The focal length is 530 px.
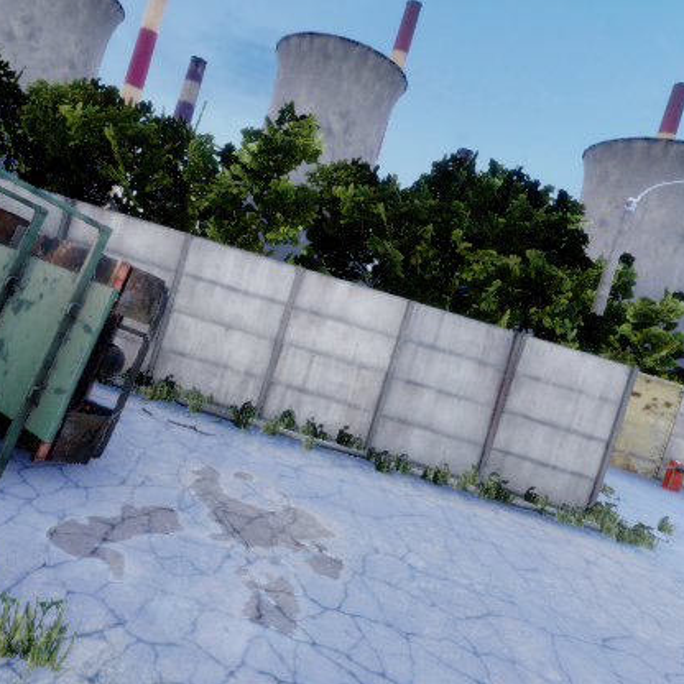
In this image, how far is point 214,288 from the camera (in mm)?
12214

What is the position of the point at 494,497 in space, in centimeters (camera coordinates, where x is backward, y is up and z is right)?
(-1232, -339, 331)

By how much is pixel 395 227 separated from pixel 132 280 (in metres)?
11.0

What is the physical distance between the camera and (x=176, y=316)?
40.1ft

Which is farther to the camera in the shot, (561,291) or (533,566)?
(561,291)

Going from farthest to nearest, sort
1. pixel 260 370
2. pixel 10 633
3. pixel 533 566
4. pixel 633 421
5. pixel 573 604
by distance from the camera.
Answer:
1. pixel 633 421
2. pixel 260 370
3. pixel 533 566
4. pixel 573 604
5. pixel 10 633

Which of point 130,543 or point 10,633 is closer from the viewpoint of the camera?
point 10,633

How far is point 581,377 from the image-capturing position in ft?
43.3

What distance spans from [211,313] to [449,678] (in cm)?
883

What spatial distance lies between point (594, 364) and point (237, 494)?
366 inches

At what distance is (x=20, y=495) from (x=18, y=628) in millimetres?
2551

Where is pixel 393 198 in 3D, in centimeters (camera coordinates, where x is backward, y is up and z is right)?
(-1590, 440, 153)

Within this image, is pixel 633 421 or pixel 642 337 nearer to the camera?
pixel 633 421

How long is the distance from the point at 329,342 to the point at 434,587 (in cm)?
636

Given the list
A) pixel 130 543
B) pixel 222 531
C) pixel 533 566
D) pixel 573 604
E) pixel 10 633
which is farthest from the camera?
pixel 533 566

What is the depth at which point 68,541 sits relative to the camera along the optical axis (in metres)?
5.52

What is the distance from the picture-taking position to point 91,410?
7.39 m

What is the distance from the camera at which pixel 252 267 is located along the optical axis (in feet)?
40.1

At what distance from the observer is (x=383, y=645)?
18.9 ft

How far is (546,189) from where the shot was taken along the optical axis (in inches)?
733

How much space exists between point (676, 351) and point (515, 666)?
2955cm

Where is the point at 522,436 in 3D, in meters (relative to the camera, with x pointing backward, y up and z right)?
(-13.24, -2.20, 4.24)

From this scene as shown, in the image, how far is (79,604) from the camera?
4718 mm
